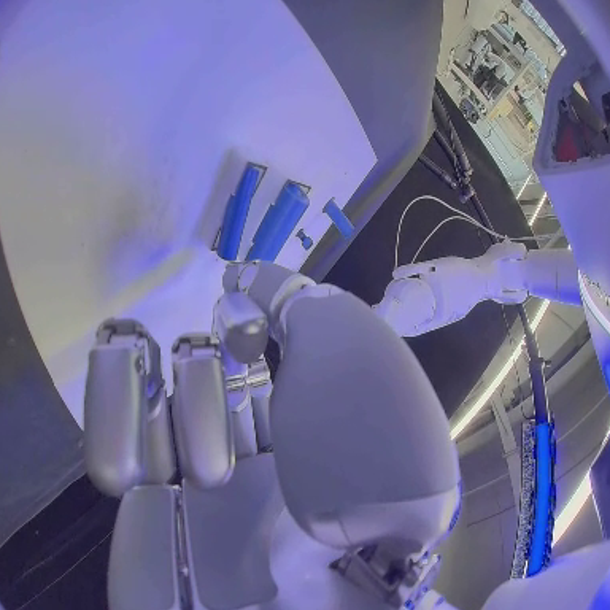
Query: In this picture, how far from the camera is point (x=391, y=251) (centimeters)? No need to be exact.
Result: 74 centimetres
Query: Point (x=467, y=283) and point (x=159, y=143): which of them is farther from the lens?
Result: point (x=467, y=283)
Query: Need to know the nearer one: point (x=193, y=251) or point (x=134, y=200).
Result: point (x=134, y=200)
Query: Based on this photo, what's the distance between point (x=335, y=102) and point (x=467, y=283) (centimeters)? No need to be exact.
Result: 41 centimetres
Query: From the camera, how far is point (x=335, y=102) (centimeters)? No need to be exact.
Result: 14 centimetres
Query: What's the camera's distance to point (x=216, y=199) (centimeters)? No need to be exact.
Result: 12 centimetres
